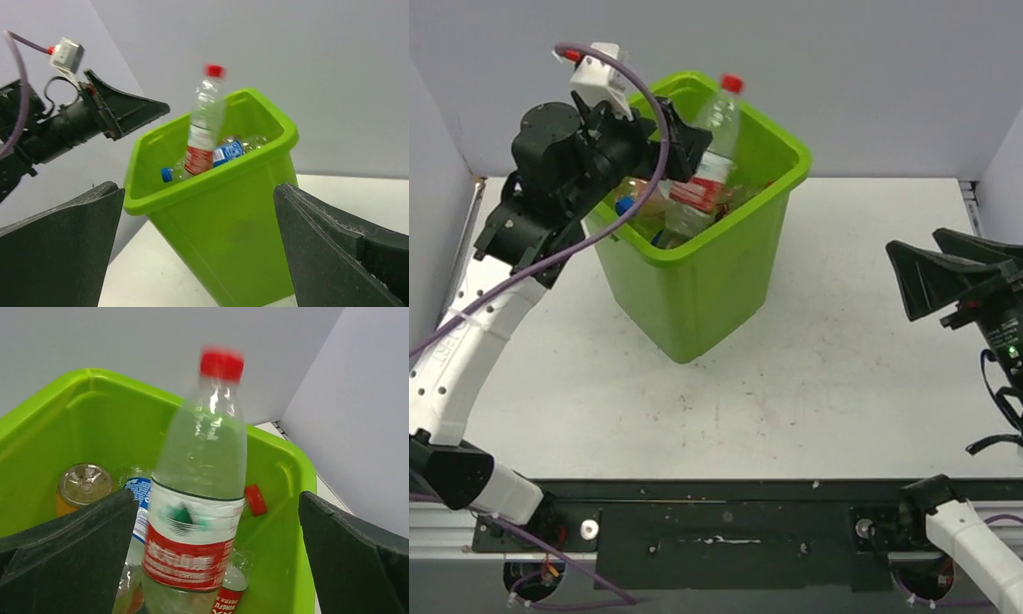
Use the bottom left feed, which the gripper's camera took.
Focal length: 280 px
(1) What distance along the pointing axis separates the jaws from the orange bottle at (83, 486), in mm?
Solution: Close to 95mm.
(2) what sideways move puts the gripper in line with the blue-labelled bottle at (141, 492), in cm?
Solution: Looks like 8.7cm to the left.
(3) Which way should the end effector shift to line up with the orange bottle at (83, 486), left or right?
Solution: Looks like left.
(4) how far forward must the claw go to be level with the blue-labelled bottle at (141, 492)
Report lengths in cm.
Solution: 8.2cm in the pointing direction.
